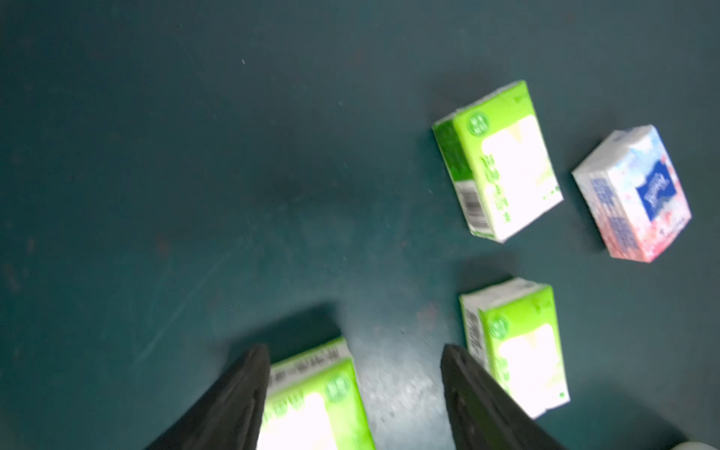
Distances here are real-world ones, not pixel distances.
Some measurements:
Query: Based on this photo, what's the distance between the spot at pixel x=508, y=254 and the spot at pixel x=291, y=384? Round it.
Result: Just about 16 cm.
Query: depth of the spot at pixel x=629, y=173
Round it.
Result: 17 cm, roughly.
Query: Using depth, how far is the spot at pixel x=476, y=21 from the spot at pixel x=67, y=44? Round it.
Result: Somewhere around 22 cm.
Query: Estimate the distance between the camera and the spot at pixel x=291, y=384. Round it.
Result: The depth is 12 cm.
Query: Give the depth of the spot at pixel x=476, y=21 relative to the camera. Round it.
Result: 16 cm or so.
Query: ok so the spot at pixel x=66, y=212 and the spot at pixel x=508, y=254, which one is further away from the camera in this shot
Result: The spot at pixel x=508, y=254 is more distant.
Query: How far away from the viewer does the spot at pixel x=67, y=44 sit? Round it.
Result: Its depth is about 11 cm.
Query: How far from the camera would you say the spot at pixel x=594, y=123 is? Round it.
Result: Roughly 19 cm.
